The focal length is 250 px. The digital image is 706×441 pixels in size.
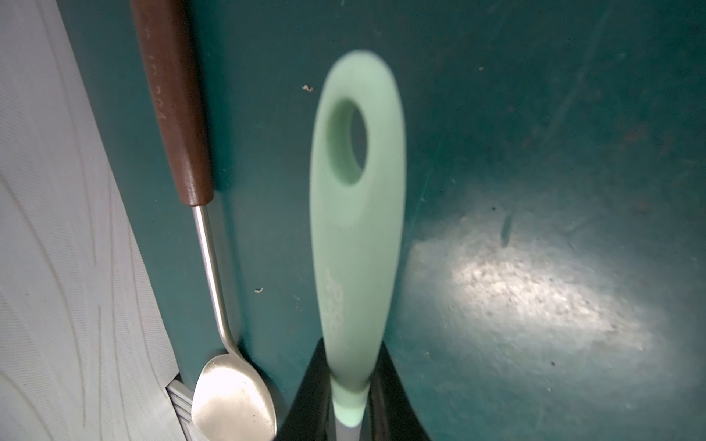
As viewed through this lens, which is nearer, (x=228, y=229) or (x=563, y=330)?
(x=563, y=330)

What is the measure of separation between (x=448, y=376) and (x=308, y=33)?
0.580 feet

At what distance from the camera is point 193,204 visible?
0.143 metres

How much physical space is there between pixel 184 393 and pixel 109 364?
0.113 meters

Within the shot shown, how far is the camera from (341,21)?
0.094 metres

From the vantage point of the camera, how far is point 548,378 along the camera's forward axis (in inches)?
4.63

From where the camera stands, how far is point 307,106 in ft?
0.368

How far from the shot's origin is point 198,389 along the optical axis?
0.243 m

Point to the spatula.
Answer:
(357, 228)

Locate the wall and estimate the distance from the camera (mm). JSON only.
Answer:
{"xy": [58, 228], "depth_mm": 202}

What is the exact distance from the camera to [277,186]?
0.137 metres

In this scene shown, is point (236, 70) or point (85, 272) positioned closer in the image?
point (236, 70)

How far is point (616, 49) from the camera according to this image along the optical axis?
0.070 metres

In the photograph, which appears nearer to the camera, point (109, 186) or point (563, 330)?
point (563, 330)

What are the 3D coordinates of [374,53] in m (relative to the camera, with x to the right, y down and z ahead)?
(0.010, -0.057, 0.094)

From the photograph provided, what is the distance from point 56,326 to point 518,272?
0.352 metres

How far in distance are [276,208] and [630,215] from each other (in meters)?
0.150

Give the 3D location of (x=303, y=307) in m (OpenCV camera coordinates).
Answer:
(-0.030, 0.059, 0.166)

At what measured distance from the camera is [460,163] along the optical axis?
97 millimetres
